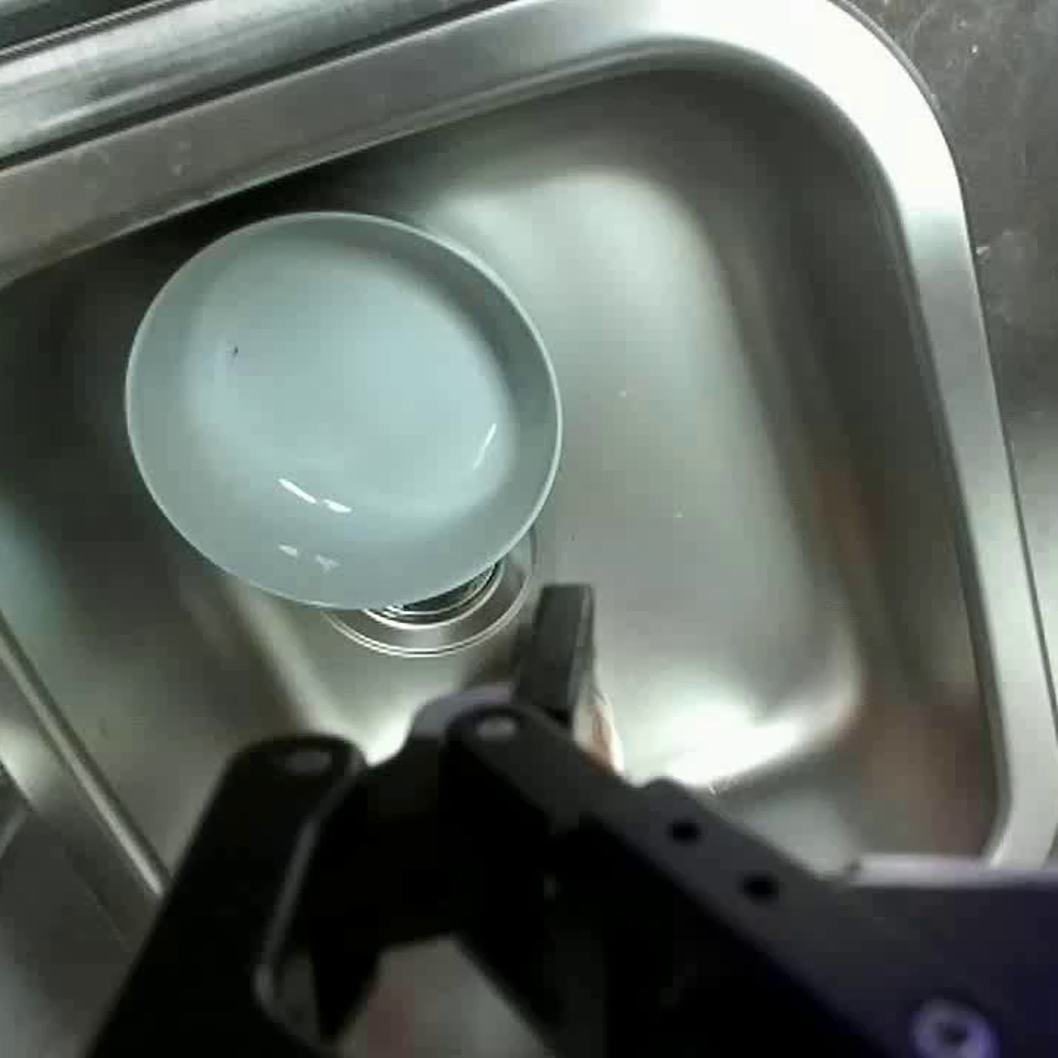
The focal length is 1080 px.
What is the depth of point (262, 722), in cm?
57.8
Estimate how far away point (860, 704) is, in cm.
61.1
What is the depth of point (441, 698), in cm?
58.7
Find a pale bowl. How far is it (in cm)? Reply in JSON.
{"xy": [341, 412], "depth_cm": 52.6}
